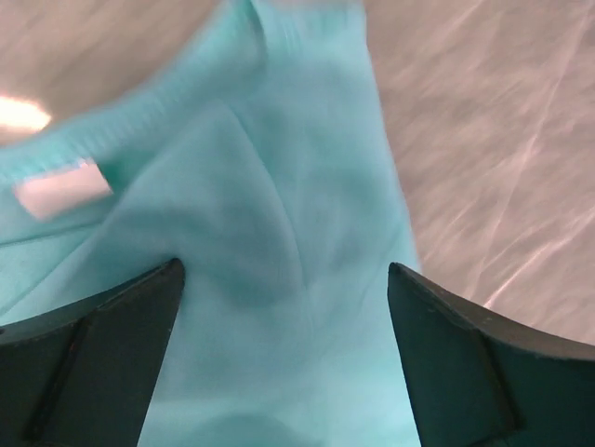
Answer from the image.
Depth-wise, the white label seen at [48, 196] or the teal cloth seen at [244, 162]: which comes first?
The closer one is the white label.
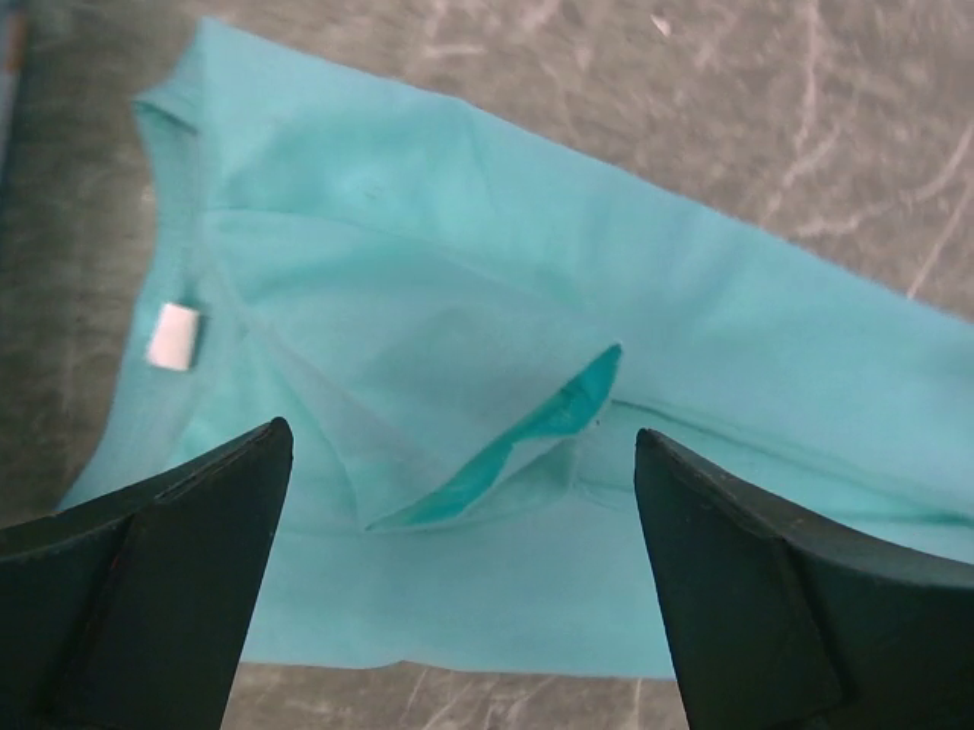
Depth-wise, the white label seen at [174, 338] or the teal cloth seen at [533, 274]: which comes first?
The closer one is the white label.
